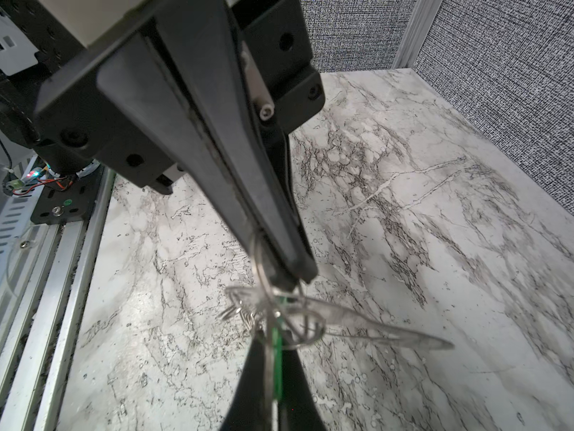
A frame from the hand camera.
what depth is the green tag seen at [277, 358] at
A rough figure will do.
8 cm.
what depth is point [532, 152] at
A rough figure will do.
48 cm.
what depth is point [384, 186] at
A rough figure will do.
41 cm.
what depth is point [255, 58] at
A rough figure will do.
10 cm.
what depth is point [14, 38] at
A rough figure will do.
22 cm.
